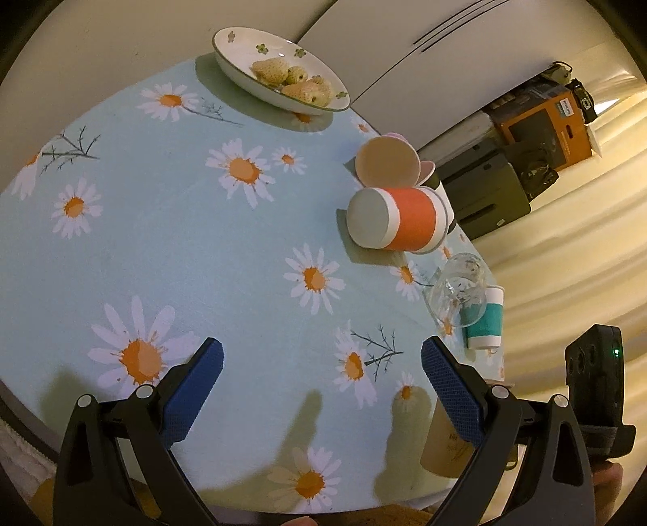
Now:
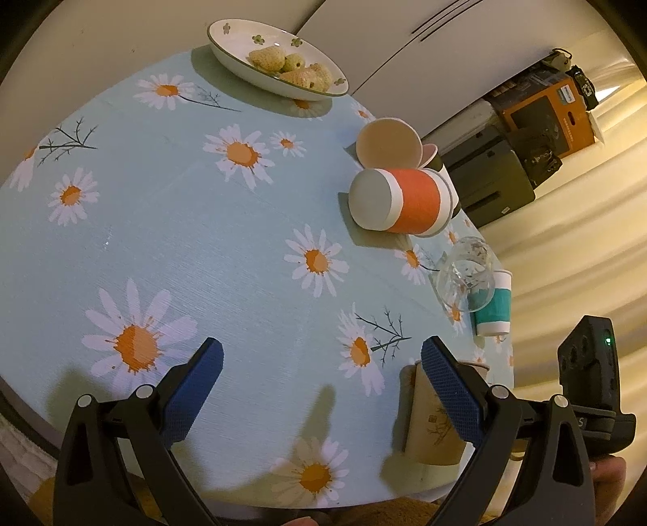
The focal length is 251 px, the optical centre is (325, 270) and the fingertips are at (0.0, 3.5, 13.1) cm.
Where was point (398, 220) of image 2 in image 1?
[394, 239]
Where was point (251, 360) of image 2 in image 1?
[249, 373]
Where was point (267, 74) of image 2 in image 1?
[269, 87]
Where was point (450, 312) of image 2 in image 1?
[442, 327]
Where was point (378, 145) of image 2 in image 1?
[377, 163]
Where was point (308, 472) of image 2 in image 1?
[303, 480]
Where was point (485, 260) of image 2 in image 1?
[477, 277]
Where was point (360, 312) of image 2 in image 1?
[354, 328]
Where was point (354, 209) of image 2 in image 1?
[352, 227]
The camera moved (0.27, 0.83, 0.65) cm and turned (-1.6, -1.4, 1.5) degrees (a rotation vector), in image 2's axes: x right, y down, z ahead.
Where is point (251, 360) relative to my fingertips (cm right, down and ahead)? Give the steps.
Same point in image 1: (249, 373)
Lens distortion: too large to triangulate
Depth by eye ≈ 13.3 cm
Right of the camera ≈ -4.2 cm
Down from the camera ≈ 5.2 cm
From the fingertips = (right, down, depth) - fingertips = (-4.2, 5.2, 13.3) - (0.0, 3.5, 13.1) = (-4.2, 1.7, 0.2) cm
Would the fingertips close on that exact spot? maybe
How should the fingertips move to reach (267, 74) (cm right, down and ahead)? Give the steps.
Same point in image 1: (269, 87)
Lens distortion: too large to triangulate
Depth by eye ≈ 18.0 cm
Right of the camera ≈ -5.5 cm
Down from the camera ≈ -18.7 cm
From the fingertips = (right, down, depth) - fingertips = (-5.5, -18.7, 18.0) - (0.0, 3.5, 13.1) = (-5.5, -22.2, 4.9) cm
Would the fingertips close on that exact spot? no
